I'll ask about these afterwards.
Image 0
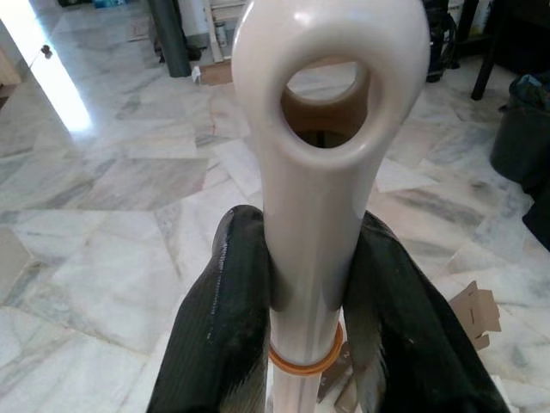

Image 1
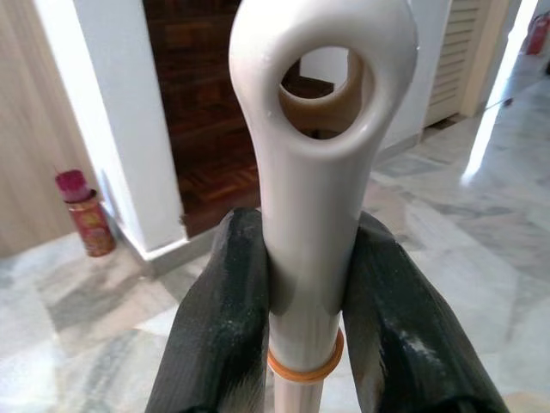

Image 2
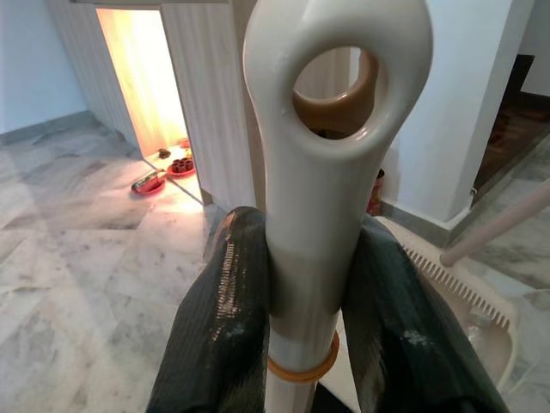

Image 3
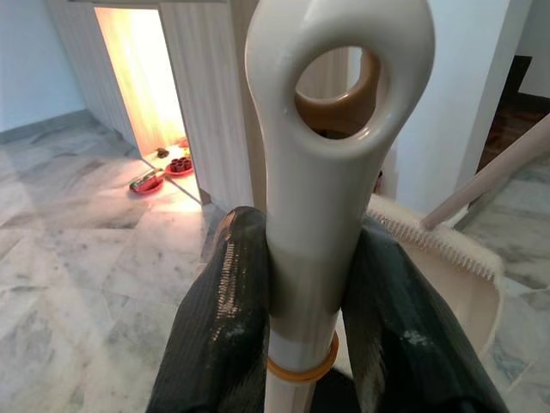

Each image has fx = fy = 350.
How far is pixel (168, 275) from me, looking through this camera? 44.7 inches
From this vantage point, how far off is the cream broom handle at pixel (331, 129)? 2.5 inches
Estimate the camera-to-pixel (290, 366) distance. 4.0 inches
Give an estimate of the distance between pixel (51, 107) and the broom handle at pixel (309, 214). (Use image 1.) 51.3 inches
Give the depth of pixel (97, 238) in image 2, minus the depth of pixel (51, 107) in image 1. 8.6 inches
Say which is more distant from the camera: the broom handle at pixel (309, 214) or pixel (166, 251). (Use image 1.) pixel (166, 251)
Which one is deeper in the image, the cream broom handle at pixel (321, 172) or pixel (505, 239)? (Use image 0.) pixel (505, 239)
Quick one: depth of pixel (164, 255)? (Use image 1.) 43.0 inches
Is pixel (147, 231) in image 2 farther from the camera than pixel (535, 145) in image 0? yep
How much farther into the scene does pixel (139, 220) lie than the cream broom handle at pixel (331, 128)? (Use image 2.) 52.3 inches
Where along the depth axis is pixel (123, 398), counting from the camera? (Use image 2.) 32.7 inches
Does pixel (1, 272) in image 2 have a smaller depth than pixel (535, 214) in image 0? nope
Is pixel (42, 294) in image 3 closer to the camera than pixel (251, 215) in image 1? nope
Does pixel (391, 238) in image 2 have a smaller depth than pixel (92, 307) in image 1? yep
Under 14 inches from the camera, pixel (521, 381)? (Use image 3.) nope
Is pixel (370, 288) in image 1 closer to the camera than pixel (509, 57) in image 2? yep
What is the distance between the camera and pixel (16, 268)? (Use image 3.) 47.6 inches
